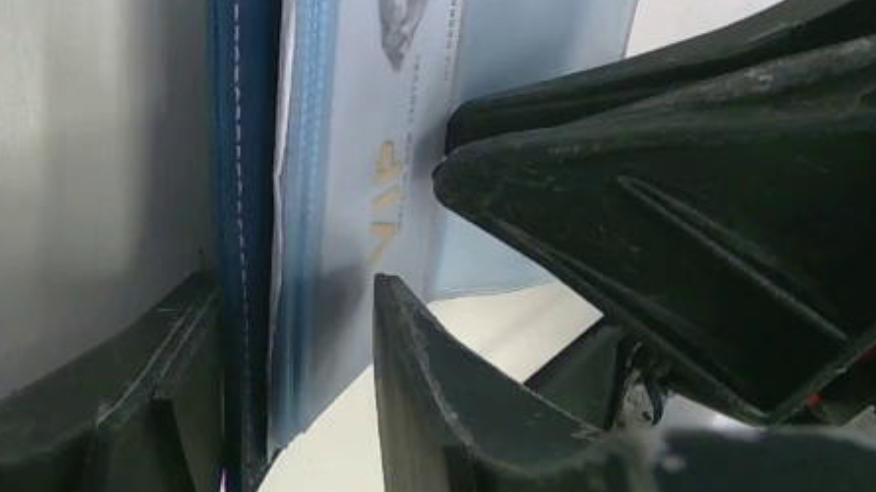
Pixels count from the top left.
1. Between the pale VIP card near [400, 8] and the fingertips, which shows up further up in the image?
The pale VIP card near [400, 8].
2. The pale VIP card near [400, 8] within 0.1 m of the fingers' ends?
Yes.
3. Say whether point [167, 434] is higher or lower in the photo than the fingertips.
Lower.
